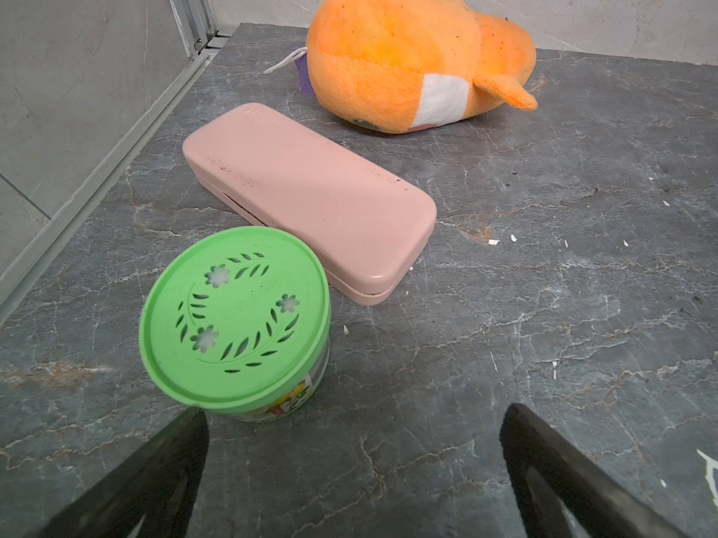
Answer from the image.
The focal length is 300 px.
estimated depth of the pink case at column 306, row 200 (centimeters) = 17.0
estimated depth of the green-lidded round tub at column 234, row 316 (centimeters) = 11.0
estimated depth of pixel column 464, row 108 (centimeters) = 22.3
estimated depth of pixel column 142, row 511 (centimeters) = 6.9
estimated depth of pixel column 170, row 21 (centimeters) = 34.4
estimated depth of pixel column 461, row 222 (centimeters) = 20.3
